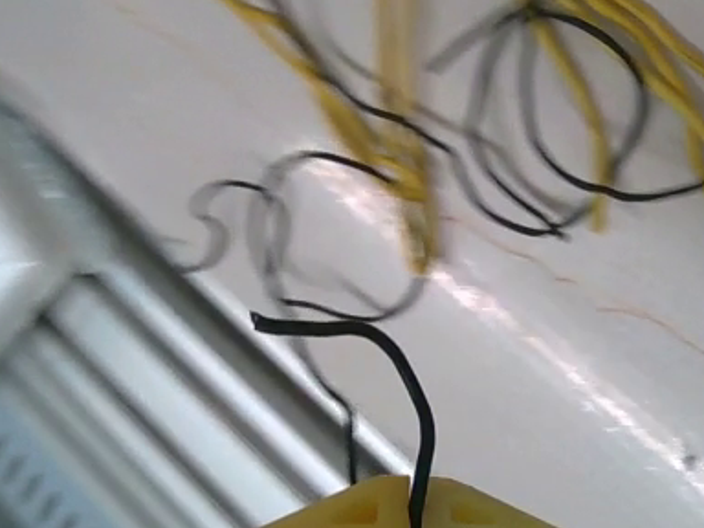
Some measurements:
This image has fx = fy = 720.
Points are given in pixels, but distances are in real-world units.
What is the direct line distance between the spot at <107, 149> and the spot at <299, 121>?
Approx. 7.4 cm.
camera to the spot at <274, 393> distance pls
Approx. 22.9 cm.
How far does the camera sit from the spot at <281, 378>?
Approx. 22.6 cm.
Say whether the spot at <299, 121> sits closer to the lens than the spot at <107, 149> does.
Yes.
Measure the spot at <569, 521> to the spot at <281, 378>, straight line.
Approx. 9.4 cm.
Compare the depth of the spot at <303, 446> and the spot at <569, 521>. Which is farther?
The spot at <303, 446>.
